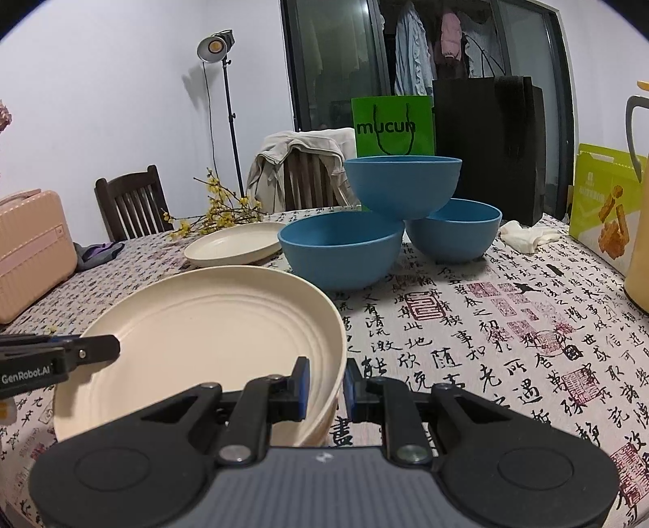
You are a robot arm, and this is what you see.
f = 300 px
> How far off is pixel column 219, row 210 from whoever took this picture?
Around 67.2 cm.
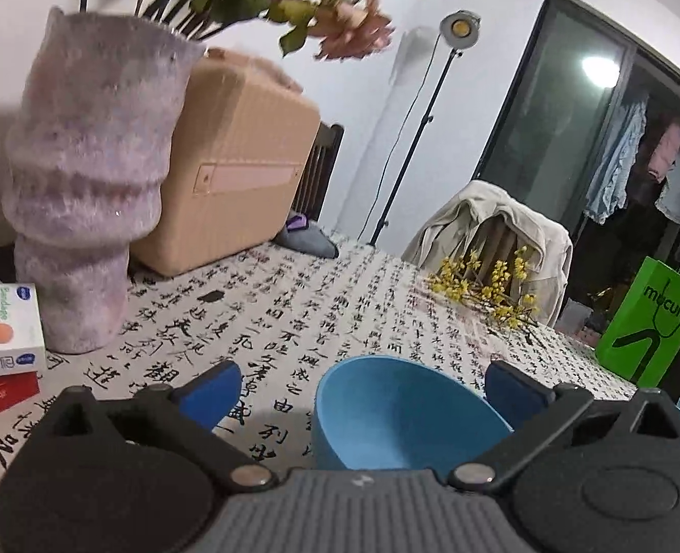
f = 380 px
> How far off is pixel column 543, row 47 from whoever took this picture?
Around 176.6 cm.
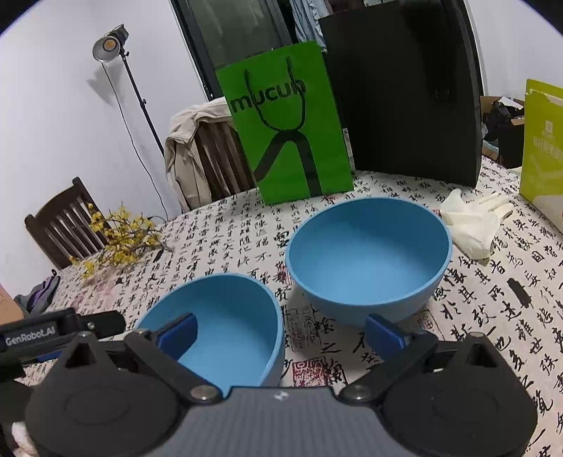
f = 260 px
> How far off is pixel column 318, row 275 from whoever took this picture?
Around 27.5 cm.
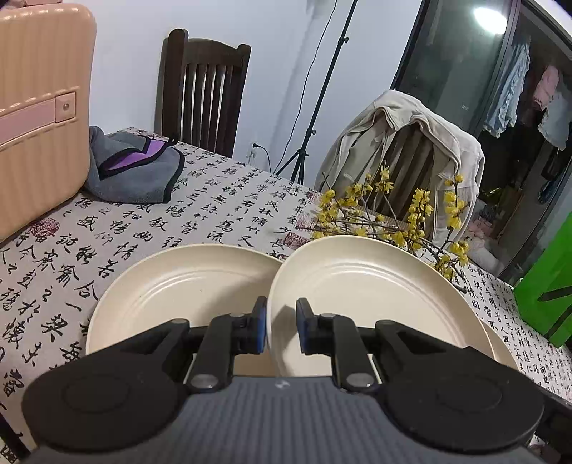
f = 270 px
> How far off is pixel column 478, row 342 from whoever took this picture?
Around 17.1 cm.
